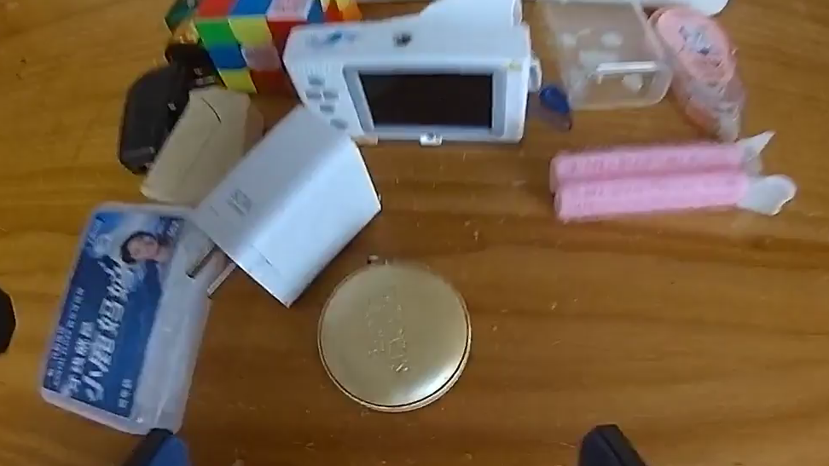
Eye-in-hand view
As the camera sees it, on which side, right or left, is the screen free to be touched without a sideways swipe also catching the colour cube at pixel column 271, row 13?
Right

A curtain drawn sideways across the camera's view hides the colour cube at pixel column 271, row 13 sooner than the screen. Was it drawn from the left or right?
Left

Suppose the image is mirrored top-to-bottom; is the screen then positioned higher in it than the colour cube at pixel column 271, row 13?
Yes

